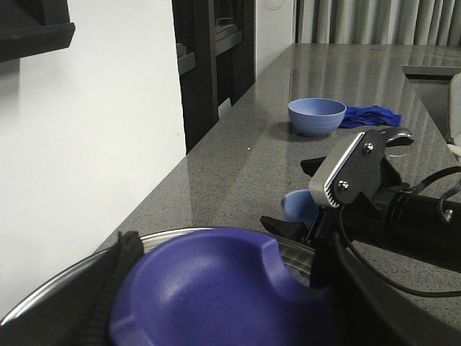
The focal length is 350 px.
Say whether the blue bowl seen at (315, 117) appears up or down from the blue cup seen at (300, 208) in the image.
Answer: Up.
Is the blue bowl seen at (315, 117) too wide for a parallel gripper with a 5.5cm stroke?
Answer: Yes.
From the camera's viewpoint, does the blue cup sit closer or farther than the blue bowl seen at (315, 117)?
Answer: Closer.
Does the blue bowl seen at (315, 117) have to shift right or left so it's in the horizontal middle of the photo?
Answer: Left.
